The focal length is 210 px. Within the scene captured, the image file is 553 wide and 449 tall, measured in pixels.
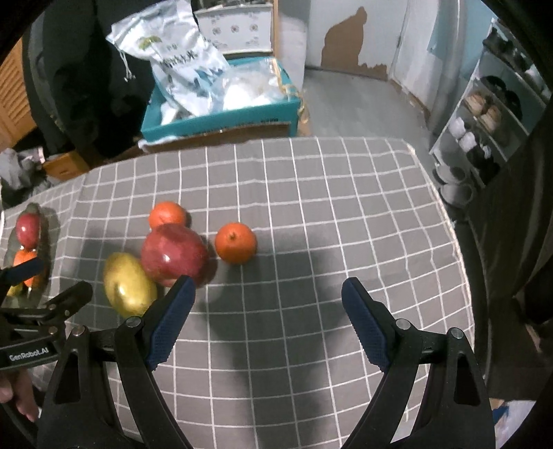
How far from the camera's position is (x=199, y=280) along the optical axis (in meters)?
0.198

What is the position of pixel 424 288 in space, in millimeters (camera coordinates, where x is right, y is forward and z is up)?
(191, 200, -79)

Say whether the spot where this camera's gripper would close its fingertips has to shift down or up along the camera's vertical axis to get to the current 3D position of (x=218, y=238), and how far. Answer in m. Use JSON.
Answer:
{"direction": "up", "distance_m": 0.021}

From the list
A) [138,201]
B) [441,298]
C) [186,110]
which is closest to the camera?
[441,298]

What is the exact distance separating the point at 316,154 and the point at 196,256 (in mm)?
211

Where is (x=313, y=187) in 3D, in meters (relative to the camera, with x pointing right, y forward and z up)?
(0.061, 0.277, 0.048)

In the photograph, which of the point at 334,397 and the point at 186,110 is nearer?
the point at 334,397

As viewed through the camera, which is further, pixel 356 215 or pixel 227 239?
pixel 356 215

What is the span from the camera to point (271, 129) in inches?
17.33

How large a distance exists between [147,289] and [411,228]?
1.052ft

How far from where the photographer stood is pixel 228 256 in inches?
8.40

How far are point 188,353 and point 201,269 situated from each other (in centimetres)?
9.8

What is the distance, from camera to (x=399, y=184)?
265 mm

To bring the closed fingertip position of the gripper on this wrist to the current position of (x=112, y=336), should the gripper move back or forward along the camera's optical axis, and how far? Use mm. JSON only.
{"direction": "back", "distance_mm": 70}

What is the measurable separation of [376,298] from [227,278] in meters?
0.171

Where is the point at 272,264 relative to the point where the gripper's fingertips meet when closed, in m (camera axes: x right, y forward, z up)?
(0.005, 0.110, -0.010)

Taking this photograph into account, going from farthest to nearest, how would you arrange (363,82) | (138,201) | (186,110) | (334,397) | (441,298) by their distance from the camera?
(363,82)
(186,110)
(138,201)
(441,298)
(334,397)

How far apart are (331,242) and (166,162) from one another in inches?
9.95

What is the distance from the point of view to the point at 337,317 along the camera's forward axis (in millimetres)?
206

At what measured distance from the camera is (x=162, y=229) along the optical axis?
187 millimetres

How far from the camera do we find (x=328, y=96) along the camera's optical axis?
103.3 cm

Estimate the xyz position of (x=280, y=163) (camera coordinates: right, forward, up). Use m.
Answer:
(0.017, 0.284, 0.082)

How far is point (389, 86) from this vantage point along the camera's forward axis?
118.5 centimetres

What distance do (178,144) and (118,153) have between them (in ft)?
1.589

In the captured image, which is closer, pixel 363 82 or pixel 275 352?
pixel 275 352

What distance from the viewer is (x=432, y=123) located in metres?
0.888

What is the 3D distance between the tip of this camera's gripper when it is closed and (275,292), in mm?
103
